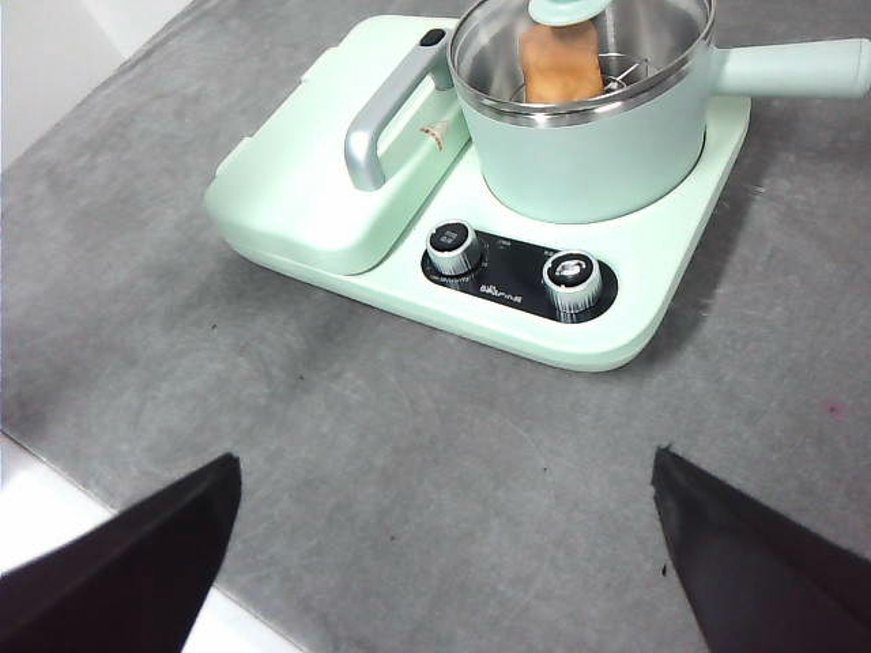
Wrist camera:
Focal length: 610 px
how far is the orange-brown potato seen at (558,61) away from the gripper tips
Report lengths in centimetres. 31.5 cm
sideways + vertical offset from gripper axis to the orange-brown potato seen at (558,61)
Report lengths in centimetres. right: 6.7 cm; up: 8.5 cm
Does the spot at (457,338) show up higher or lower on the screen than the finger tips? higher
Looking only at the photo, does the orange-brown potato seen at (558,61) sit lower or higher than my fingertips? higher
